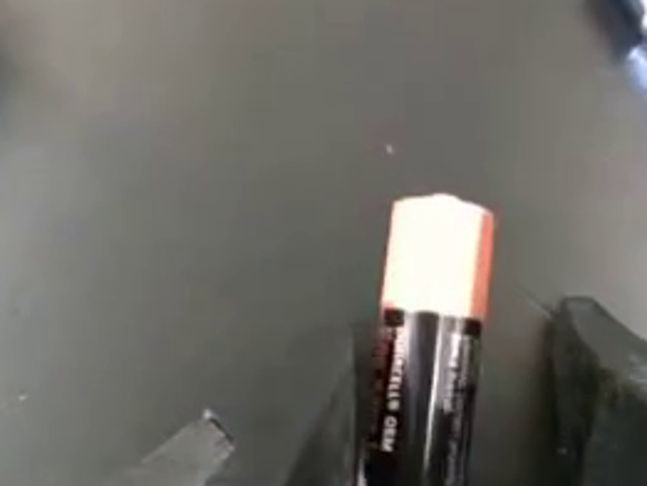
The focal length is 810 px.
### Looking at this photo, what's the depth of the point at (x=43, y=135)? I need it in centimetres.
Looks like 11.5 cm.

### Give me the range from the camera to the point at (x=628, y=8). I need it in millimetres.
I'd say 104 mm.

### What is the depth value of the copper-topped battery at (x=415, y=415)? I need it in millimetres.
I'd say 93 mm.

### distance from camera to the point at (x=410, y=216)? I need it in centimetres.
The depth is 9.9 cm.

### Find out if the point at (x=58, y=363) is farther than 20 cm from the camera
nope

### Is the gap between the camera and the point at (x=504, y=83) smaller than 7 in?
yep

